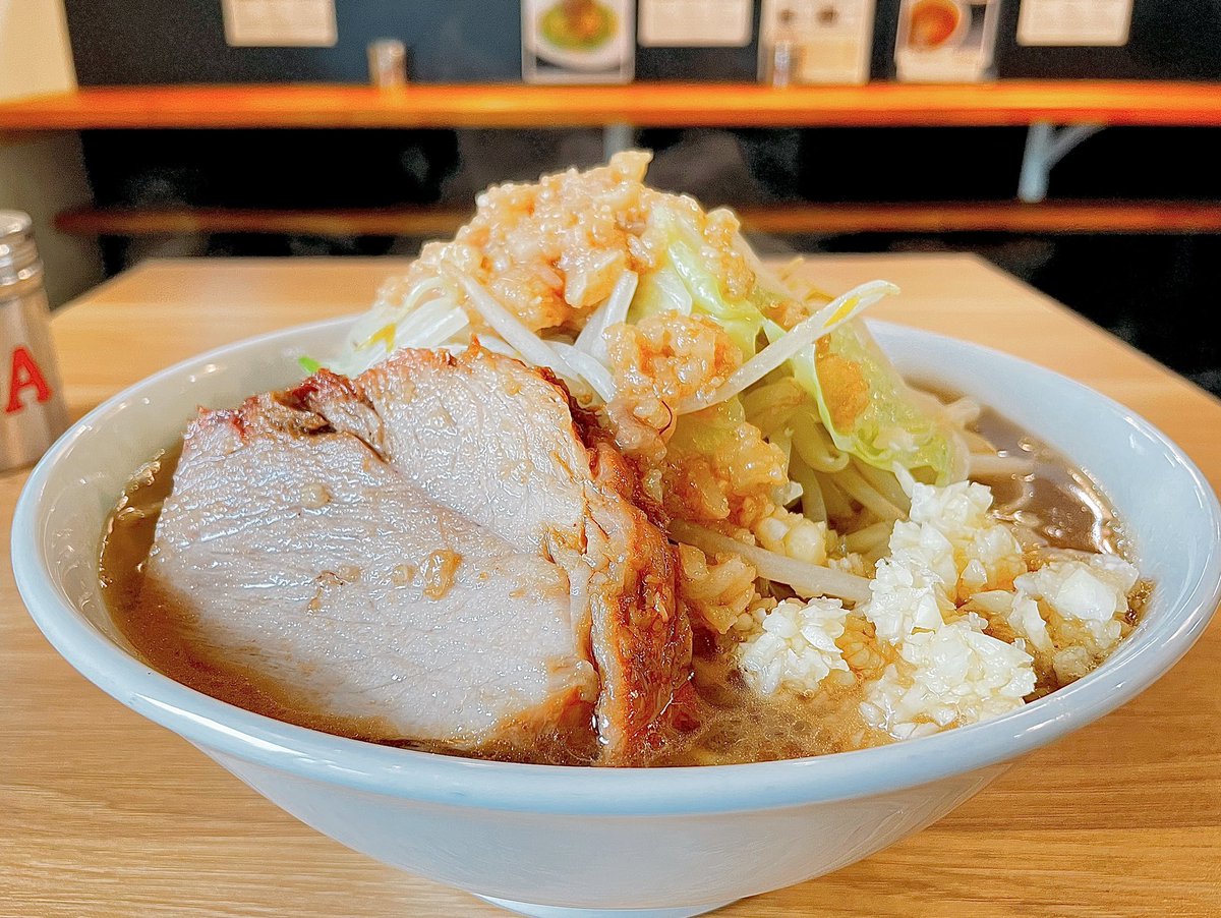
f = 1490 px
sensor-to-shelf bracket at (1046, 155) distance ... 2009 millimetres.
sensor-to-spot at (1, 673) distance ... 624 millimetres.
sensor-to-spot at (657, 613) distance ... 500 millimetres.
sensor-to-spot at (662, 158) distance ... 1936 millimetres.
